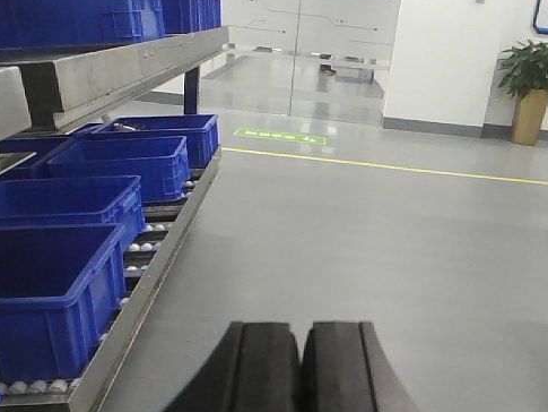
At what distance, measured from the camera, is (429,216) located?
308.2cm

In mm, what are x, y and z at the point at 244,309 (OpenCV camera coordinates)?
(-102, 367, 1988)

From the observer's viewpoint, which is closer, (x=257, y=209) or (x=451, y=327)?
(x=451, y=327)

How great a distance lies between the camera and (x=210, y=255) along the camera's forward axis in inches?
93.86

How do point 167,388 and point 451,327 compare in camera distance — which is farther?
point 451,327

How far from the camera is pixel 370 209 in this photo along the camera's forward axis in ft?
10.177

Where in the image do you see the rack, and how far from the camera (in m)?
(137, 319), 1.299 m

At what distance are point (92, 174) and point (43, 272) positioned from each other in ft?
2.155

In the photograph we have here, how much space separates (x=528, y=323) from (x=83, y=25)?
1794 mm

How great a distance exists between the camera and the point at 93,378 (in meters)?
1.040

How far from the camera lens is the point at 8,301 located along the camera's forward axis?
3.144 feet

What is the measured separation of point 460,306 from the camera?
2145mm

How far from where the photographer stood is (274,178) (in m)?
3.516

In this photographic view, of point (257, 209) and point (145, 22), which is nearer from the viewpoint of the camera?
point (145, 22)

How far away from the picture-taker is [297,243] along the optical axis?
257.9cm

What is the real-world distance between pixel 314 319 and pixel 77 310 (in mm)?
1092

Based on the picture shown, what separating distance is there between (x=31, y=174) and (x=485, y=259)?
1958mm

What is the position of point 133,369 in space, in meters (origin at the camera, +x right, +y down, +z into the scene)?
(-0.401, 0.470, 1.630)
